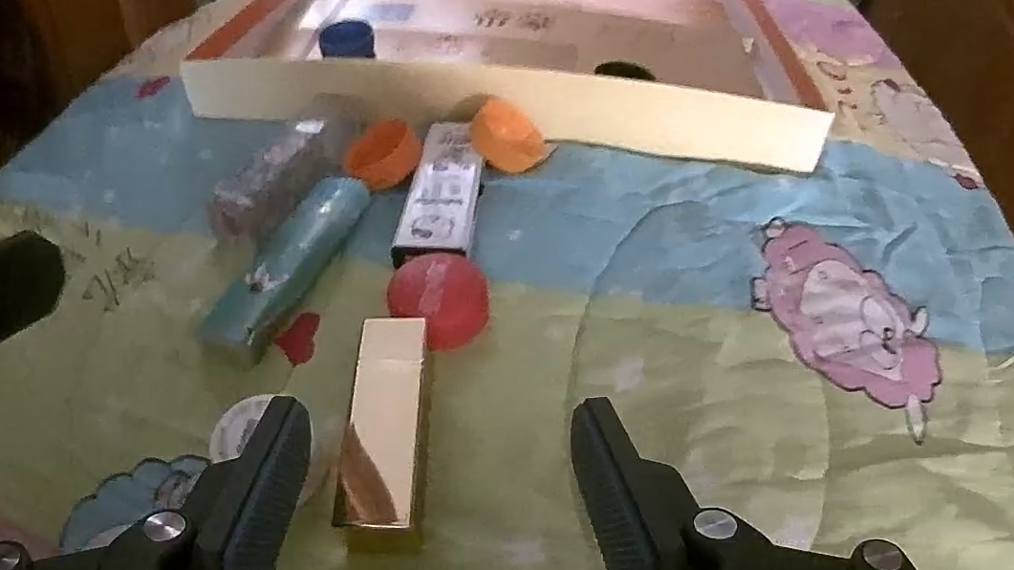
I'm about to grab the gold box. How wide is it? (Unit: centimetres)
2.0 centimetres

Measure the straight-line distance from the gold box at [382, 444] to the cardboard tray at [647, 120].
1) 8.2 centimetres
2) 16.7 centimetres
2)

Tell me which of the gold box and the cardboard tray is more distant from the lens.
1) the cardboard tray
2) the gold box
1)

